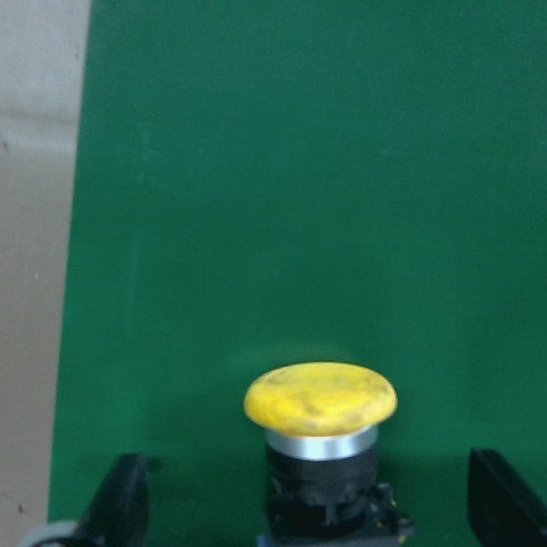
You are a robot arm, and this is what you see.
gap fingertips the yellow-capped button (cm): 4.0
